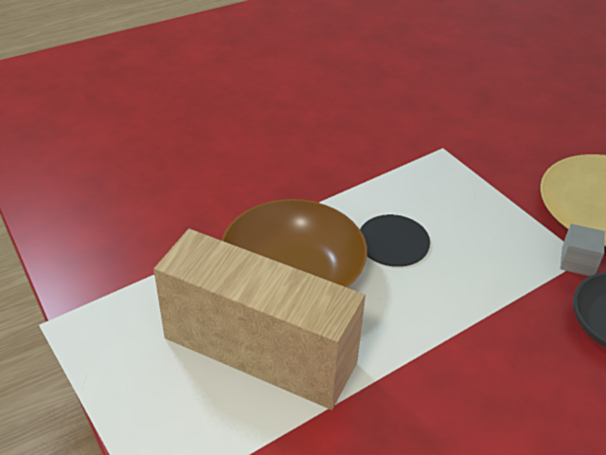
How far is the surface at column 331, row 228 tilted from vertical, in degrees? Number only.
44

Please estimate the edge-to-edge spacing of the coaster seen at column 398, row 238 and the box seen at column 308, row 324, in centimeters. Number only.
15

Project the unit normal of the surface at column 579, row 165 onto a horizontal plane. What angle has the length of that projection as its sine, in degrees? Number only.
21

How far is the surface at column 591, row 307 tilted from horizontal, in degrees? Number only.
0

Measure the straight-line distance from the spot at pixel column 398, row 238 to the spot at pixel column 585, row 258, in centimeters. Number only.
23

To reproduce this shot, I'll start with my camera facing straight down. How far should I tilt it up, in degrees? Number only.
47

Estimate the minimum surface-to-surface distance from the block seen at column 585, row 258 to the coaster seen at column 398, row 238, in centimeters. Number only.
16

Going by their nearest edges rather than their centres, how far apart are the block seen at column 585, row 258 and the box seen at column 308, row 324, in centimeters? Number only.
30

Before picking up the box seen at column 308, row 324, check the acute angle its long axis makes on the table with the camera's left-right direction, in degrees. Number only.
26

